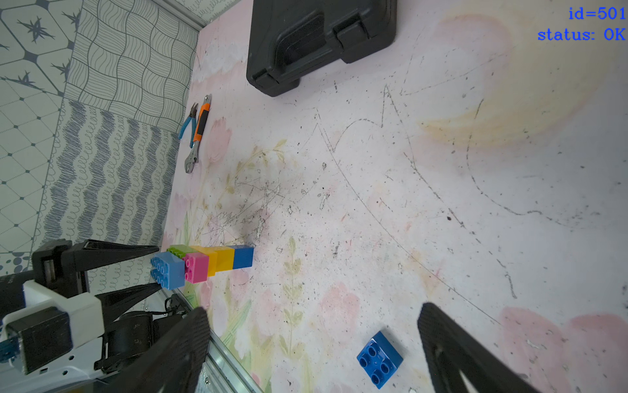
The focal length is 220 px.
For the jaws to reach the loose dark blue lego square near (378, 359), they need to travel 6.7 centimeters right, 15.1 centimeters down and 6.6 centimeters forward.
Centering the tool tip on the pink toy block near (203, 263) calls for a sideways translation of 15.0 centimeters left.
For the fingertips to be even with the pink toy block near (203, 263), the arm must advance 16.7 centimeters.
